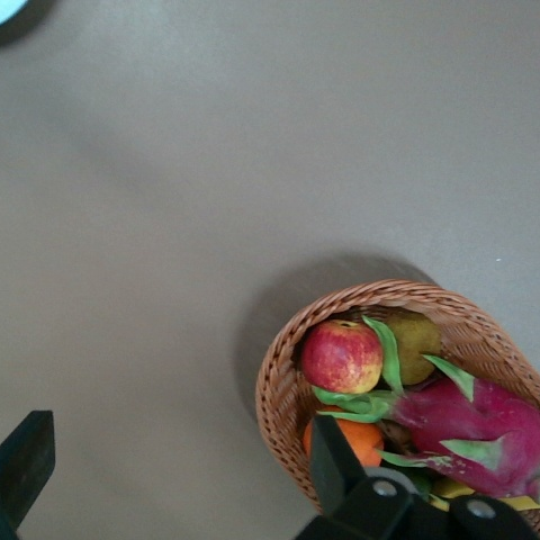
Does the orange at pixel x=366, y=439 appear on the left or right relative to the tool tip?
right
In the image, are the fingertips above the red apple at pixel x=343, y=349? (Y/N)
N
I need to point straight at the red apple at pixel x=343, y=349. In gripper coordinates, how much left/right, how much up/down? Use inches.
right 5.1 and down 0.9
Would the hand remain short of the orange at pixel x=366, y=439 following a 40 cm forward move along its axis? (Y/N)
N
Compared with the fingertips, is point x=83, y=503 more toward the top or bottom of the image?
bottom
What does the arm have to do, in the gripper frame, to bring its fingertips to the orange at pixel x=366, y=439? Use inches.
right 6.2, down 4.5 and forward 9.3
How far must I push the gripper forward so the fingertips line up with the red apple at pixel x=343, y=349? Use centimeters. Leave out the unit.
22.2
